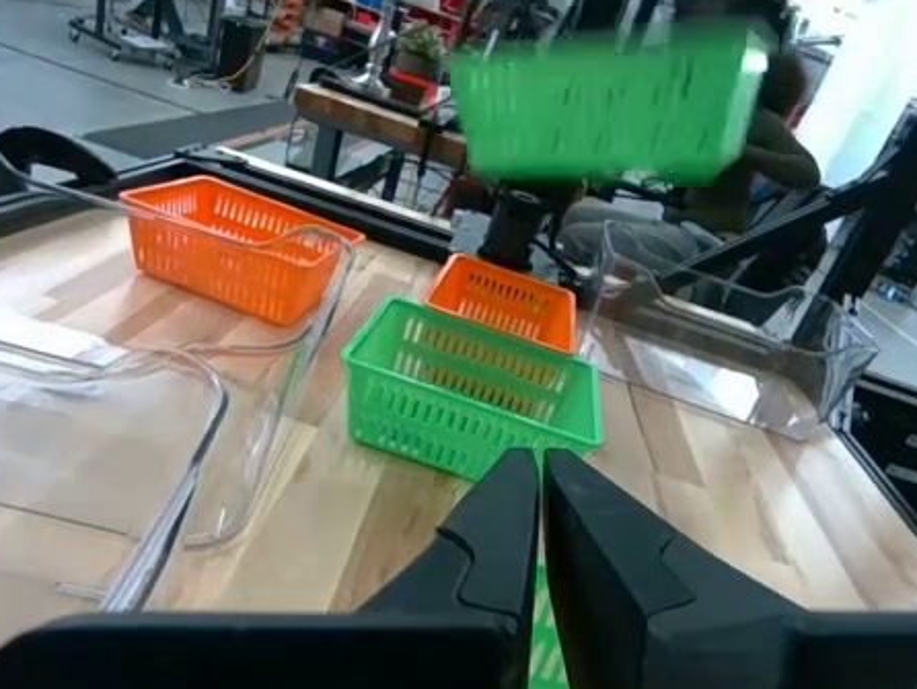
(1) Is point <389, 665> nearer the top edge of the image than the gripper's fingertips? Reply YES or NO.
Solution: NO.
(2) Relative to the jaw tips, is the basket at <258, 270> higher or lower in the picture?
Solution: The basket at <258, 270> is higher in the picture.
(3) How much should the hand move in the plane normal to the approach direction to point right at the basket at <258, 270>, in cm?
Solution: It's 18 centimetres to the left and 5 centimetres down.
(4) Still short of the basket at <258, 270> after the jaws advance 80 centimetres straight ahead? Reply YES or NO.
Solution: NO
